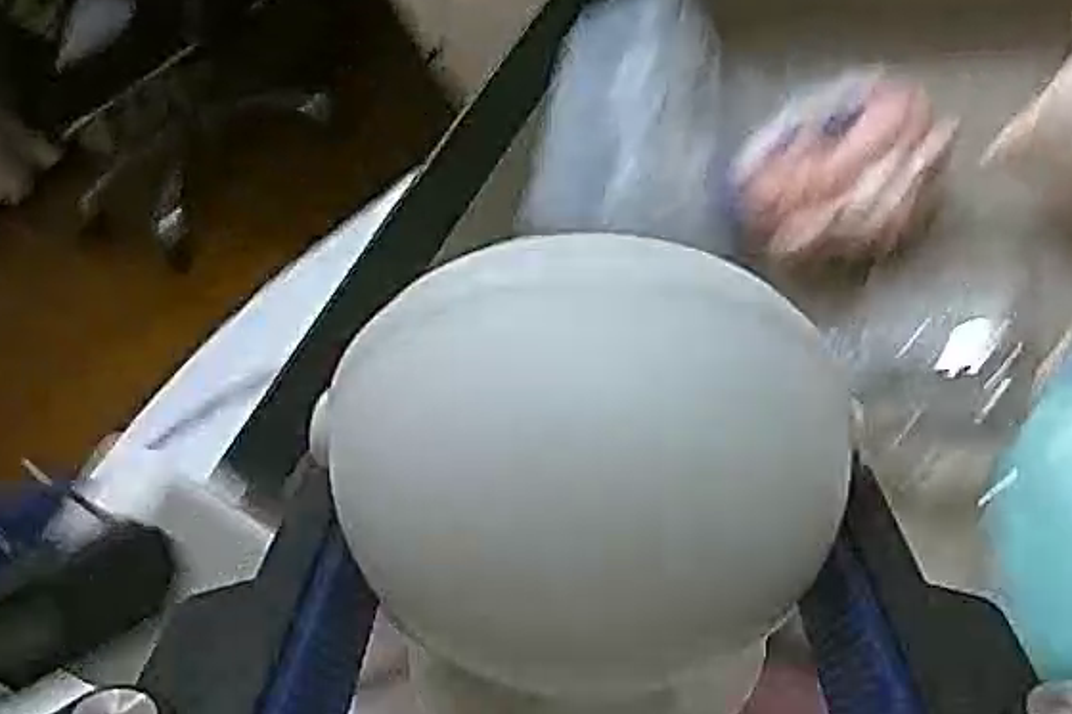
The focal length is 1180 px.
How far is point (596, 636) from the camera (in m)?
0.09
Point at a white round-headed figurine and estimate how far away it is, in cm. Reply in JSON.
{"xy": [586, 446], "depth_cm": 9.2}
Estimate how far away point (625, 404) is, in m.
0.09
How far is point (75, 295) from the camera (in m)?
2.01
